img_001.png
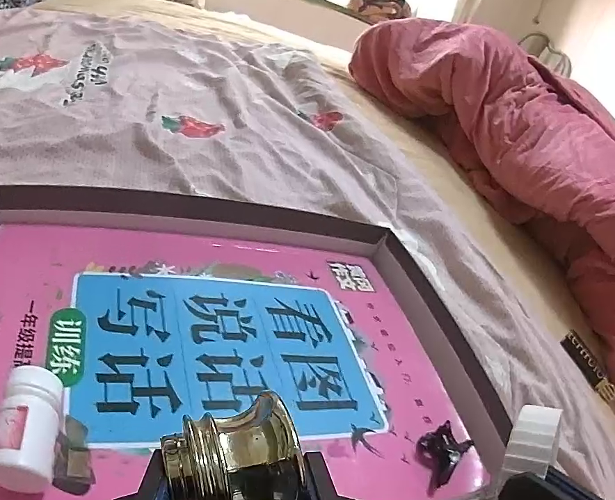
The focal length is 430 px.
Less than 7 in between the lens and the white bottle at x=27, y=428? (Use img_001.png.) yes
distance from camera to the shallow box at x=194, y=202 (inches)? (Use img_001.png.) 11.3 in
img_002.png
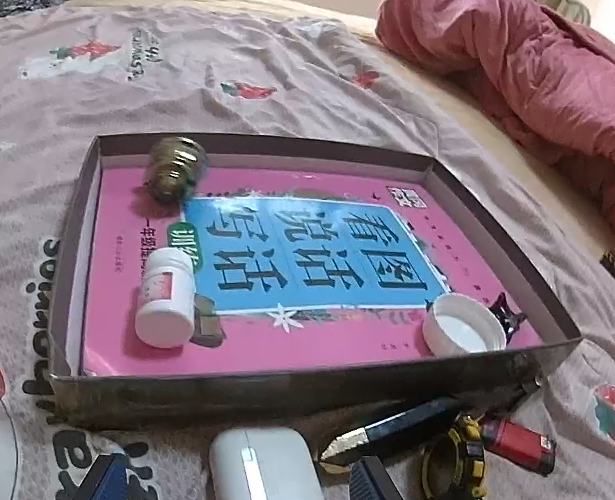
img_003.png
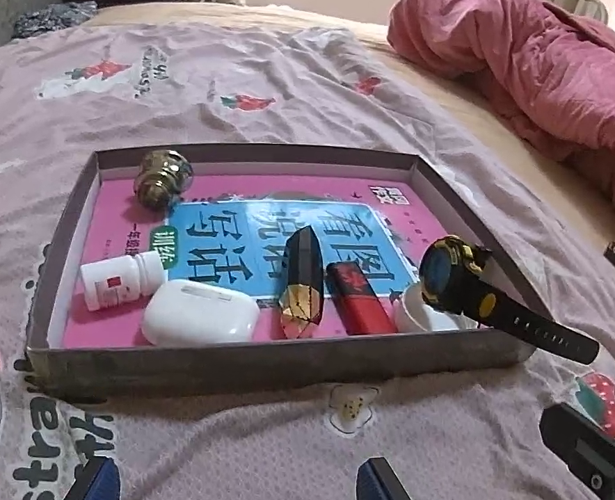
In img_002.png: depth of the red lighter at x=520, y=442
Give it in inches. 8.2 in
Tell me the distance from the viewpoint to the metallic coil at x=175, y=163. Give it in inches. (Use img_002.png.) 10.6 in
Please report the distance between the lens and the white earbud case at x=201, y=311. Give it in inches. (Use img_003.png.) 8.3 in
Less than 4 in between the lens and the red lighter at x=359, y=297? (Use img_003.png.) no
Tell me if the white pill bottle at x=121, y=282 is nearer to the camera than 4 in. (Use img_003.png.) no
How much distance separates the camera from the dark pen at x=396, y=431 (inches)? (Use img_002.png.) 7.2 in
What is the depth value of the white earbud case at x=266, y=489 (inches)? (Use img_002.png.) 5.7 in
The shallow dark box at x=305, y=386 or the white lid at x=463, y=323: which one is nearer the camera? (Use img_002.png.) the shallow dark box
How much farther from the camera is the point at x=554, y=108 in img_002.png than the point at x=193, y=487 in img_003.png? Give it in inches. 19.5 in
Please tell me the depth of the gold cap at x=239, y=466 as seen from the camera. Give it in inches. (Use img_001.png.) 3.6 in
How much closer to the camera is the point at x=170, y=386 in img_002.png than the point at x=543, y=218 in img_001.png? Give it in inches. 21.6 in
